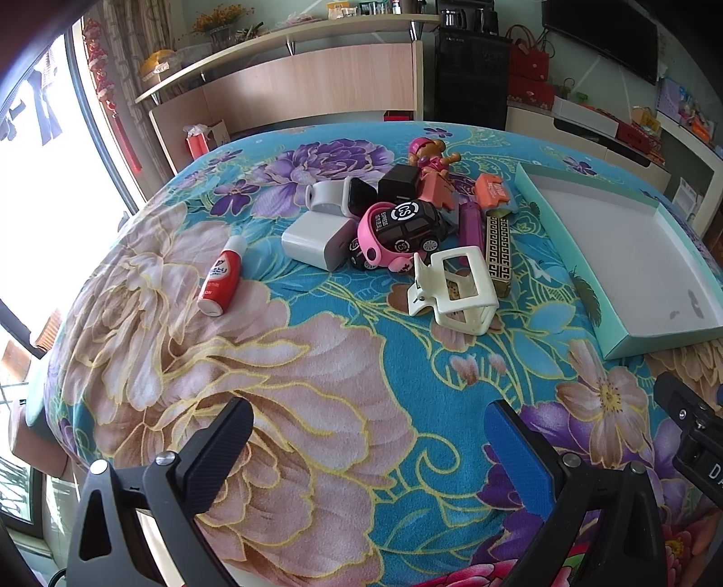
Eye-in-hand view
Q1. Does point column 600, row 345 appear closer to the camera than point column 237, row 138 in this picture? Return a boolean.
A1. true

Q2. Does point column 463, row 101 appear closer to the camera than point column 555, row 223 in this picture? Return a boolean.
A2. false

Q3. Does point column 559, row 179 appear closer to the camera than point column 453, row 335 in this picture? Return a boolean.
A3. false

